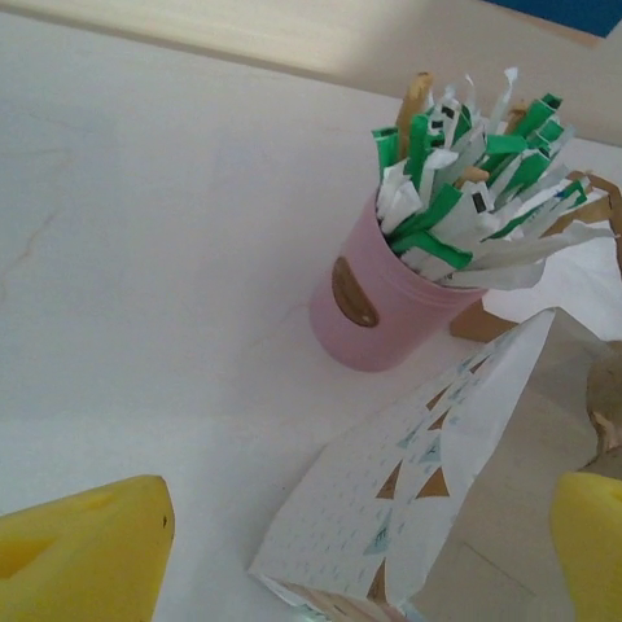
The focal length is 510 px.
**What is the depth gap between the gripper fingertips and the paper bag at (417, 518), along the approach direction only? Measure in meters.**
0.04 m.

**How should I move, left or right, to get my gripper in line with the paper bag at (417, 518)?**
Right.

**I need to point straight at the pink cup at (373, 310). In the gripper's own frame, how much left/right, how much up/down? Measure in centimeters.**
1 cm right, then 8 cm down.

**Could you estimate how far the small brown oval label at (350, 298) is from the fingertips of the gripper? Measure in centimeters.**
28 cm.

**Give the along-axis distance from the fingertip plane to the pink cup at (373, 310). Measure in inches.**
10 in.

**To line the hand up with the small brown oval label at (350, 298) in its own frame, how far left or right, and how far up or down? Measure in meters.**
0.01 m left, then 0.08 m down.

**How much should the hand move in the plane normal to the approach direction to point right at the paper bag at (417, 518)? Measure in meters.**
0.02 m right, then 0.05 m down.

